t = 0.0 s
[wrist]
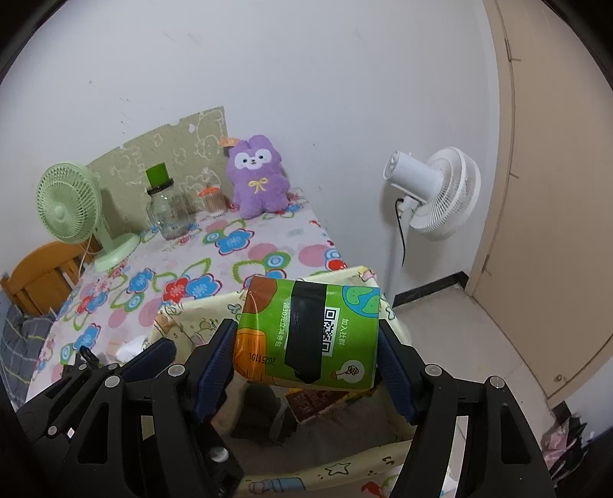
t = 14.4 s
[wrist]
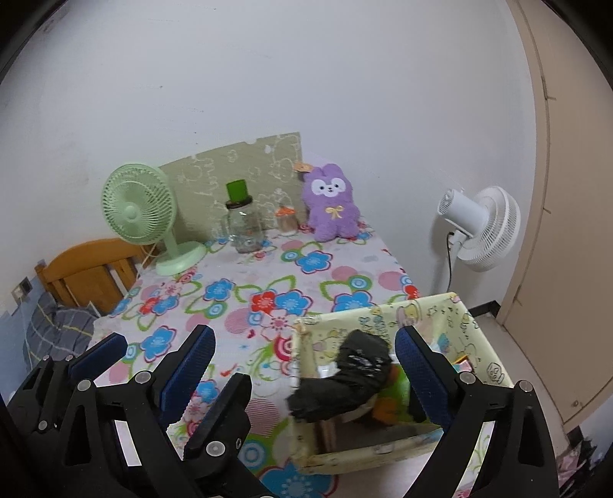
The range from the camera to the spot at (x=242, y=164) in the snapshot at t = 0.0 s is 516 millimetres.
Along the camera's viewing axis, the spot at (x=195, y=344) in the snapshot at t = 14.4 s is 92 millimetres out.
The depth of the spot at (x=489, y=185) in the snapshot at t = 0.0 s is 800 millimetres.
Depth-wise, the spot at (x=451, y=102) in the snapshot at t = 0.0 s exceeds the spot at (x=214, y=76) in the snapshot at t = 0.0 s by 135 millimetres.
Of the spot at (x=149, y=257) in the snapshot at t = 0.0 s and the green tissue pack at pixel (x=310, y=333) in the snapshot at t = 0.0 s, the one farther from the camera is the spot at (x=149, y=257) in the snapshot at t = 0.0 s.
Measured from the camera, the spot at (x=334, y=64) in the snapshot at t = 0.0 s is 476 millimetres away.
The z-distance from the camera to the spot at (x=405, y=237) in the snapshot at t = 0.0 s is 670 millimetres.
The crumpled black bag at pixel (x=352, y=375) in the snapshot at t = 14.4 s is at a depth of 166 millimetres.
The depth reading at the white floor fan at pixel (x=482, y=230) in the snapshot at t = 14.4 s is 561 millimetres.
